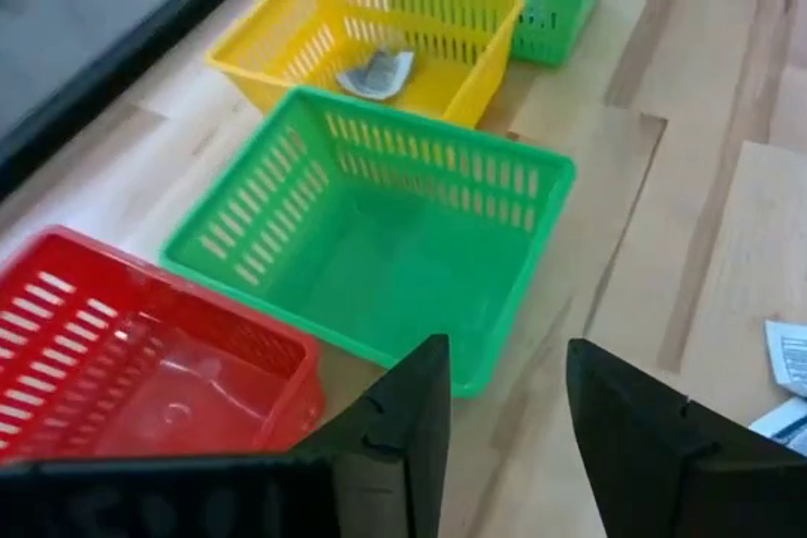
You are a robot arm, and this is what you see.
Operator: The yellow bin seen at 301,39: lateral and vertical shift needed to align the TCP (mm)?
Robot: Left 141 mm; up 99 mm
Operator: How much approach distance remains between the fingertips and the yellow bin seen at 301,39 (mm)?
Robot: 313 mm
